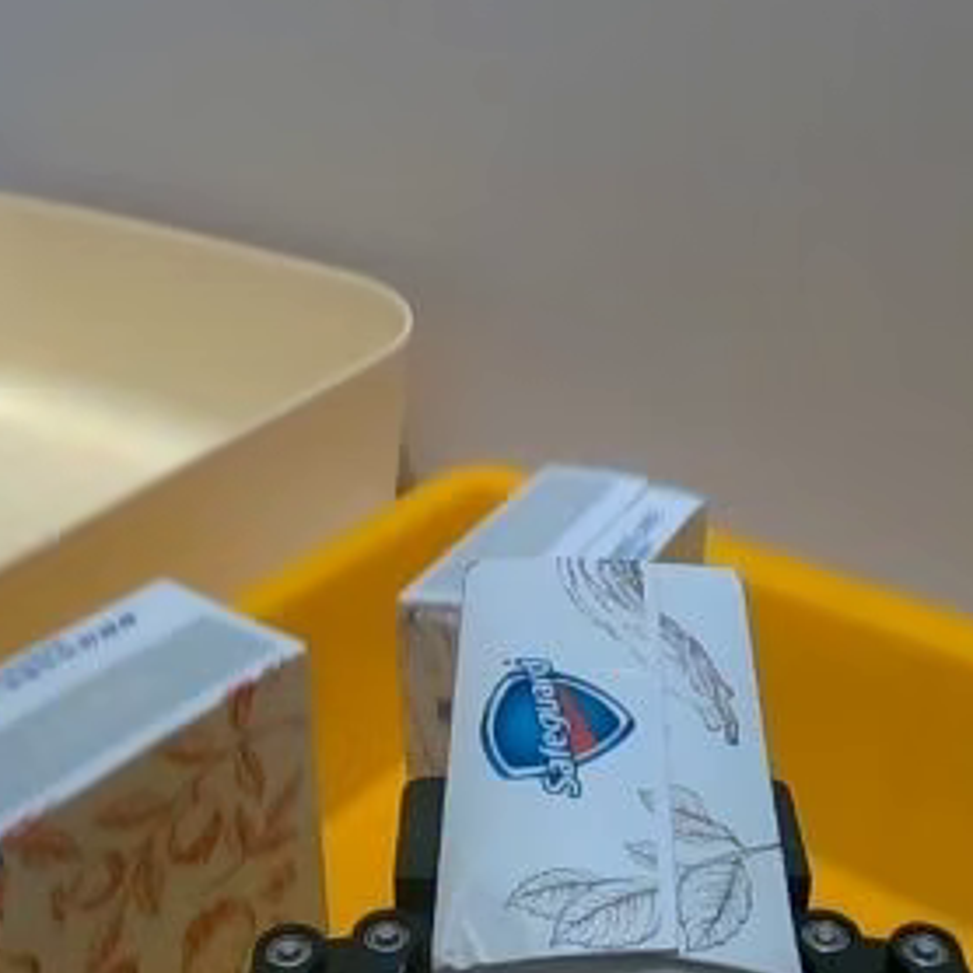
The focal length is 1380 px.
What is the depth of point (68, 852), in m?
0.19
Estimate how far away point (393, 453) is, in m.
0.42
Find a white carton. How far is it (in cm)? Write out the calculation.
Location: (621, 967)
Edge pixels: (443, 842), (779, 834)
Apparent size = √((779 - 443)² + (842 - 834)²) = 336 px
Physical size ≈ 3.5 cm
Depth = focal length × physical size / apparent size = 1380 × 3.5 / 336 = 14.4 cm
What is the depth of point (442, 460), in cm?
47.0
